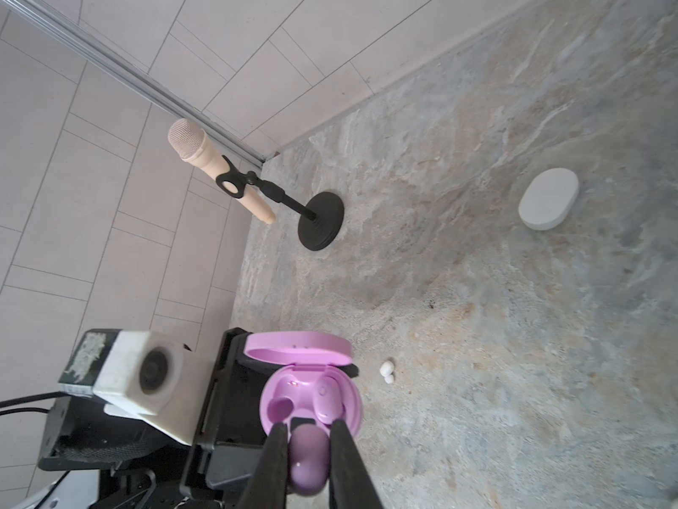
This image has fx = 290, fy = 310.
* **depth at the point at (539, 413):** 296 mm
* **depth at the point at (201, 124):** 724 mm
* **depth at the point at (381, 419):** 389 mm
* **depth at the point at (395, 65):** 549 mm
* **depth at the point at (297, 457):** 88 mm
